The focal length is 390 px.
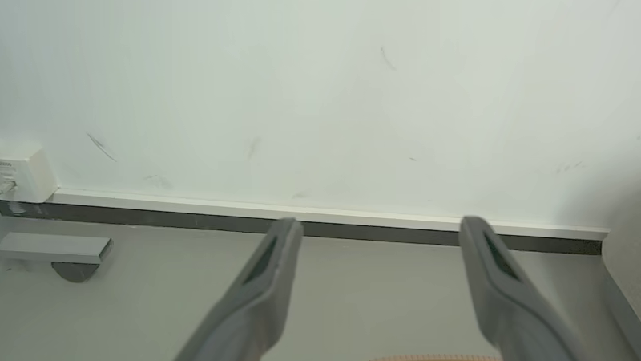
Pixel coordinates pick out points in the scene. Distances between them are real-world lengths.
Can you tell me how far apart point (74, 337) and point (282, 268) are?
2.205 ft

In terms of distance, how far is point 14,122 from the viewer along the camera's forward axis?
72.1cm

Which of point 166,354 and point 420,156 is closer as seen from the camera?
point 166,354

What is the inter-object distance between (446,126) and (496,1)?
0.661 feet

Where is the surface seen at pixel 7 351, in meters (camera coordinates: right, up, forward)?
(-0.451, -0.248, 0.597)

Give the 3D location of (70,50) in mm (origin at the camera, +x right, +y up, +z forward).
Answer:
(-375, 195, 641)

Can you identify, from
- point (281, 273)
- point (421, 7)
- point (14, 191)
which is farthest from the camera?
point (14, 191)

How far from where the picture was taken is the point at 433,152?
0.679 metres

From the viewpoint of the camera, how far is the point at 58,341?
612 millimetres

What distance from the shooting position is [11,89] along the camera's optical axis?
0.685 meters

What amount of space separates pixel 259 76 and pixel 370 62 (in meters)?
0.175

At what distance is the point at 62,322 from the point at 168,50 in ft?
1.473

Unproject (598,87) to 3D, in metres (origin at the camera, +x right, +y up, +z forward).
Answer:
(0.449, 0.152, 0.585)

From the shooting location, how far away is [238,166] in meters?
0.733

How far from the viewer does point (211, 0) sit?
58.0 cm

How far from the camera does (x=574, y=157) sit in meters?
0.658

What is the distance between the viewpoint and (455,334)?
2.040ft

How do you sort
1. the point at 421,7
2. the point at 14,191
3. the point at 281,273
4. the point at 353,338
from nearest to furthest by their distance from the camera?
the point at 281,273
the point at 421,7
the point at 353,338
the point at 14,191

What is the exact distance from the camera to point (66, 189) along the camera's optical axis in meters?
0.787

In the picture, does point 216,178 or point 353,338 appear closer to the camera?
point 353,338

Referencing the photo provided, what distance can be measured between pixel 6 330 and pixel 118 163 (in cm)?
30.8

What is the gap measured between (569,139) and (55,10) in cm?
83.2
